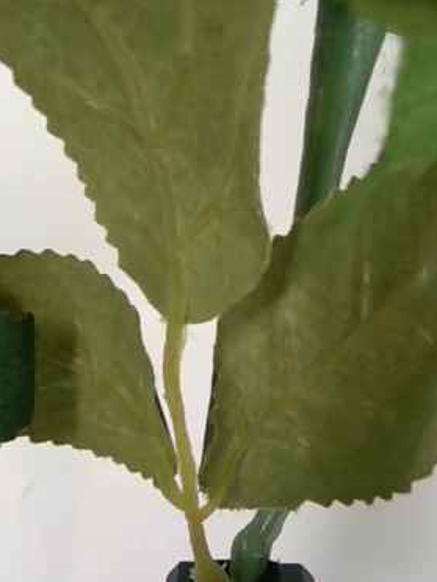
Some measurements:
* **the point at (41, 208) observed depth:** 10.8in
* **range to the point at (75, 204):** 10.9in
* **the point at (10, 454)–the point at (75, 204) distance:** 4.3in
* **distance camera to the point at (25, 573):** 9.7in
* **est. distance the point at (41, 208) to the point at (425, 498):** 8.6in
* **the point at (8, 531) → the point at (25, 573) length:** 0.7in
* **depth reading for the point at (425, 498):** 11.0in
